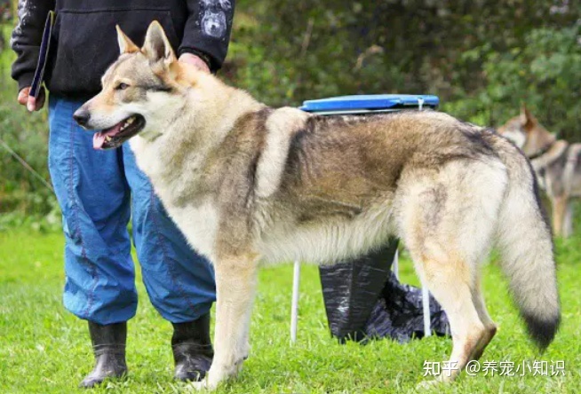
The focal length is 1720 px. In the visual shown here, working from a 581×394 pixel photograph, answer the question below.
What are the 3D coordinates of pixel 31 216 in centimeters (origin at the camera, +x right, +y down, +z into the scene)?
(-307, 24, 2037)

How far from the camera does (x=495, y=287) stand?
14672 mm

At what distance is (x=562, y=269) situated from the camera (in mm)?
16766

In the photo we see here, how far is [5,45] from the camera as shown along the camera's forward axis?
20844mm

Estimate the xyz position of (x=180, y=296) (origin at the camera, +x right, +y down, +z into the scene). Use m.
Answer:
(-0.51, 0.47, 8.05)

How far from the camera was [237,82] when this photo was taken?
69.7ft

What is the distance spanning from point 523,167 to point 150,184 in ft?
5.55

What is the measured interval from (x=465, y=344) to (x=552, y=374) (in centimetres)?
50

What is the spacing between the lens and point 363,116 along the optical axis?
7824 millimetres

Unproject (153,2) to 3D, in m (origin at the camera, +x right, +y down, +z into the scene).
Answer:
(-0.63, -0.89, 7.86)

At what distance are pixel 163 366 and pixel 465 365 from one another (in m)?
1.97

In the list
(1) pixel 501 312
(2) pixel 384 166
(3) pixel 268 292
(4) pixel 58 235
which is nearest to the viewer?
(2) pixel 384 166

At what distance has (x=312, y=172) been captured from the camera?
7.61 metres

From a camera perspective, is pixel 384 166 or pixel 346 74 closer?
pixel 384 166

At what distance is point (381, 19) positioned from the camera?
70.9 ft

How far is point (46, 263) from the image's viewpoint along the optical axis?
1706cm

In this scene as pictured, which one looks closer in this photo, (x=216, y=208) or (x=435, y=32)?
(x=216, y=208)

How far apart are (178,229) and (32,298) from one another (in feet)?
16.0

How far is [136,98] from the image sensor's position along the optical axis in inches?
287

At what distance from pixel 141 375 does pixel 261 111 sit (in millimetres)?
1419

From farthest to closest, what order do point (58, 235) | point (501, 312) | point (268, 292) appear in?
point (58, 235) → point (268, 292) → point (501, 312)

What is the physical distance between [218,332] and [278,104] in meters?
12.8

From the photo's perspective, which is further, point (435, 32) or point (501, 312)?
point (435, 32)
